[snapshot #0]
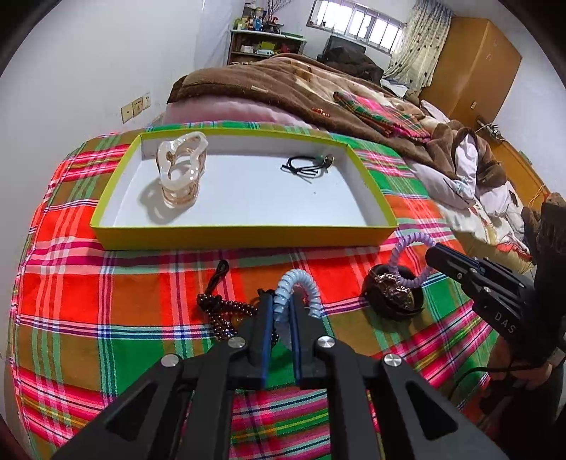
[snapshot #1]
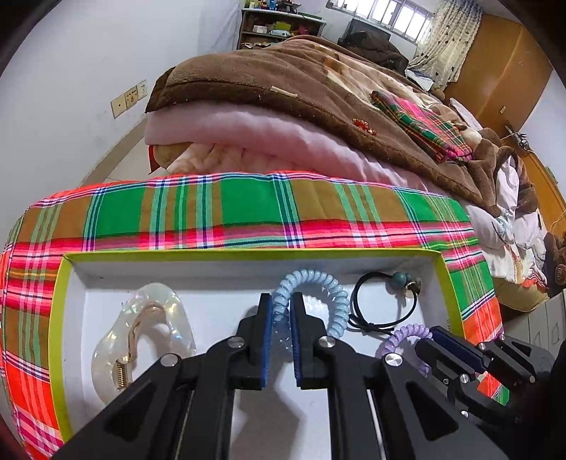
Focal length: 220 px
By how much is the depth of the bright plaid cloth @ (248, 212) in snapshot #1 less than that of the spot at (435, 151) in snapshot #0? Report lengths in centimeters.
44.8
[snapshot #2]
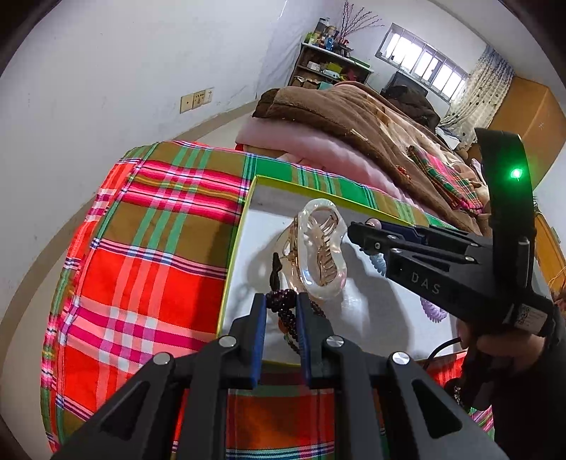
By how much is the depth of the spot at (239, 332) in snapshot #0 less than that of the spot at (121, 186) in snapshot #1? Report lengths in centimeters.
6.1
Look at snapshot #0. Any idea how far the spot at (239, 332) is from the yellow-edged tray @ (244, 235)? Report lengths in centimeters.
8.8
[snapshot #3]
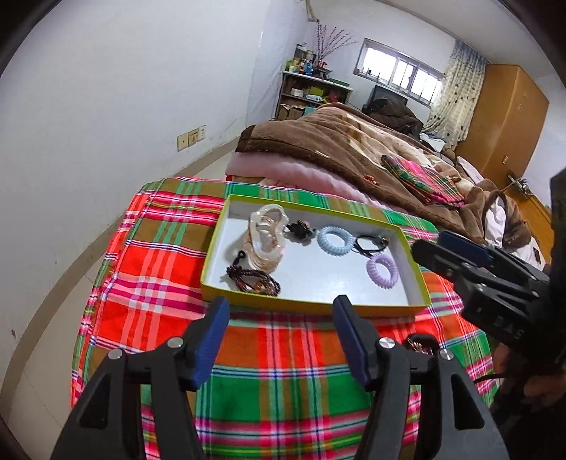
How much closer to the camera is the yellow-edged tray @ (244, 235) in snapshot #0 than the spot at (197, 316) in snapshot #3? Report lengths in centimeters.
3.6
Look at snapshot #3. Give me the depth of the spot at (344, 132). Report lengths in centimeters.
73.4
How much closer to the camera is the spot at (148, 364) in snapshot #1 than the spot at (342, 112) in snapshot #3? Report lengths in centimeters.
111.7
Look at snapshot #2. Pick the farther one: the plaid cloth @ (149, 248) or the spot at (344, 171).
spot at (344, 171)
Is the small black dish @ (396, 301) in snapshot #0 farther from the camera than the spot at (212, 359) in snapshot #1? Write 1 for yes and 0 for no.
1
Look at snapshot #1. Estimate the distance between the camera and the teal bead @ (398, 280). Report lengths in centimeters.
15.1
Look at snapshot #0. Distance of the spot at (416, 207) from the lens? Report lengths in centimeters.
28.2
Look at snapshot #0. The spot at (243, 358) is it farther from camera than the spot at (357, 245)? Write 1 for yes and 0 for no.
0
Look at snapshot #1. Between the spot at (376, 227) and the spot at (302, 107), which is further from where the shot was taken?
spot at (302, 107)
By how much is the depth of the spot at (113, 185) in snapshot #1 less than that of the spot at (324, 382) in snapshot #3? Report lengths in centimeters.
2.9
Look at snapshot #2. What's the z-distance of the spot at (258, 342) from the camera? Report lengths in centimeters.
8.2
